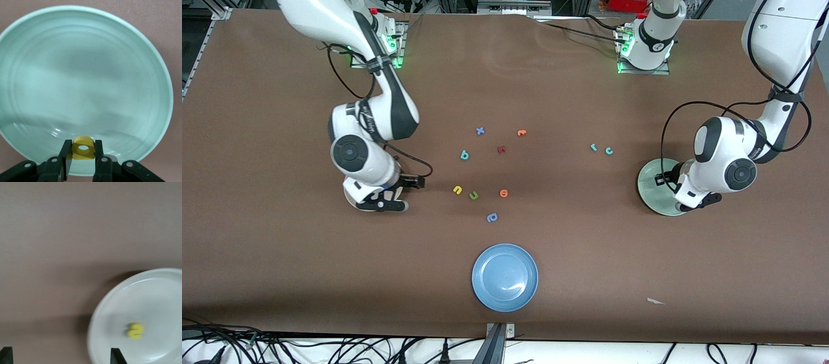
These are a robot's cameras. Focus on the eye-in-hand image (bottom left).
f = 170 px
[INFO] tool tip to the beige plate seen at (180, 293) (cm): 19.9
